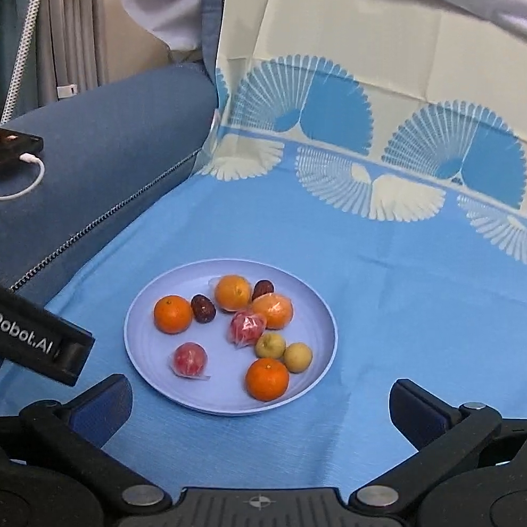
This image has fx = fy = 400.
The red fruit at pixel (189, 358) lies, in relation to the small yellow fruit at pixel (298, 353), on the left side of it in the image.
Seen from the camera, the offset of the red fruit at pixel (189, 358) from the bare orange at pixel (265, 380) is 2.5 inches to the left, 0.6 inches up and 0.4 inches forward.
